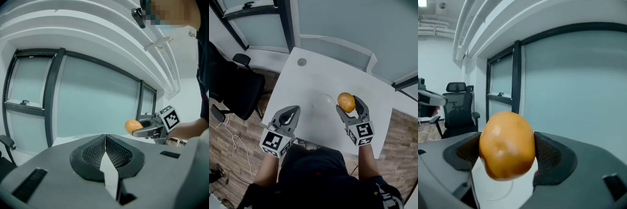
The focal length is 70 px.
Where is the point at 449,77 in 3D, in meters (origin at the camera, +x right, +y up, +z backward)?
(-2.221, 0.829, -1.388)

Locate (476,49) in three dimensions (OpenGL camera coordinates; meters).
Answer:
(-1.017, 1.280, -1.120)

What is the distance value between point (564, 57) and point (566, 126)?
0.713 m

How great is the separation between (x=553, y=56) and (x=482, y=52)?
4.228ft

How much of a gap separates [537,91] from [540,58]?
412 mm

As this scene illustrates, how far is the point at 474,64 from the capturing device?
49.33 inches

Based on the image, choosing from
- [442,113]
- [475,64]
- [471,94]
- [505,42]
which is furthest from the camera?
[442,113]

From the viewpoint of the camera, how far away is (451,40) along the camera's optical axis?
103.1 centimetres

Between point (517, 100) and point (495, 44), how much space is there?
97.3 centimetres

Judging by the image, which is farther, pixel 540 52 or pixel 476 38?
pixel 476 38

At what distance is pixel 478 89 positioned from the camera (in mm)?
1379

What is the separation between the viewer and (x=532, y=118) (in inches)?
39.21

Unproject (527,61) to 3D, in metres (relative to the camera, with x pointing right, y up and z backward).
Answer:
(0.093, 0.580, -0.888)

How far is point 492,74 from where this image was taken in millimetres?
1439

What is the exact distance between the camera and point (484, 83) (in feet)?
4.754

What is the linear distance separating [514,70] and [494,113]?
3.641 ft

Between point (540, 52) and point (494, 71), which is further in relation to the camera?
point (494, 71)

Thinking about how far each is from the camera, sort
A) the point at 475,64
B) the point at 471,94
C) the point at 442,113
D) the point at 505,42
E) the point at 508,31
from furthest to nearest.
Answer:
the point at 442,113
the point at 475,64
the point at 471,94
the point at 505,42
the point at 508,31

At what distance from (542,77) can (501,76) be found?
78.7 cm

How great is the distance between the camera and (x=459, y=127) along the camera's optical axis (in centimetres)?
87.2

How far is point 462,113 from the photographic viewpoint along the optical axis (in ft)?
2.995

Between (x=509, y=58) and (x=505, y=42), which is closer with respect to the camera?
(x=505, y=42)

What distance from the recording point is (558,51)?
64.3 cm
